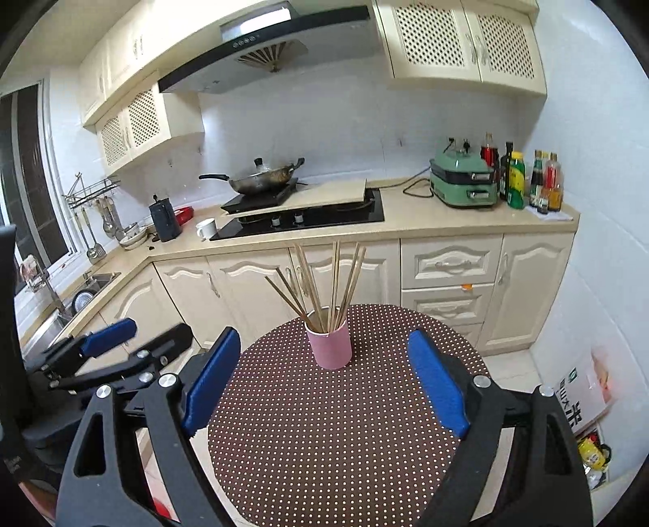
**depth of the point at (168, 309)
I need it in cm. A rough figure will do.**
117 cm

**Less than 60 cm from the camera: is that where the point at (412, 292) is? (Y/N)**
N

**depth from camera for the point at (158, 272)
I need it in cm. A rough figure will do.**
111 cm

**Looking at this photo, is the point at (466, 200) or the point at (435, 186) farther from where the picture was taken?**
the point at (435, 186)

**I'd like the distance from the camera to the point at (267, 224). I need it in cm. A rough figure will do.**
101 cm

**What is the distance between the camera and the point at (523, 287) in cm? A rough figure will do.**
80 cm

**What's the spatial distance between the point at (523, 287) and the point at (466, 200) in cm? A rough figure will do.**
45 cm

